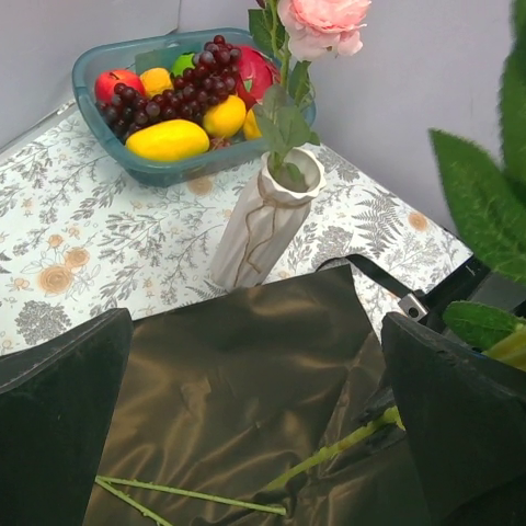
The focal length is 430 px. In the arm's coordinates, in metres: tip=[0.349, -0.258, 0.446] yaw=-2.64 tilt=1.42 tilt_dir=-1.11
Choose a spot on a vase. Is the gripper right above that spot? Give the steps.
Vase: at (271, 213)
Spot straight below the gripper: (150, 457)
Error right in the picture ≈ 0.078 m
Error up in the picture ≈ 0.219 m
Picture right, in the arm's axes = (cos(yaw), sin(yaw)) = (cos(-2.64), sin(-2.64)) = (-0.877, -0.481)
Picture up, in the arm's axes = (-sin(yaw), cos(yaw)) = (0.481, -0.877)
Move = error right × picture right + error up × picture up = 0.078 × (-0.877, -0.481) + 0.219 × (0.481, -0.877) = (0.037, -0.230) m
New position = tip + move = (0.349, -0.258) + (0.037, -0.230) = (0.386, -0.488) m
Distance to move = √(0.037² + (-0.230)²) = 0.233 m
Lined up (within 0.02 m)? 0.233 ≥ 0.02, so no
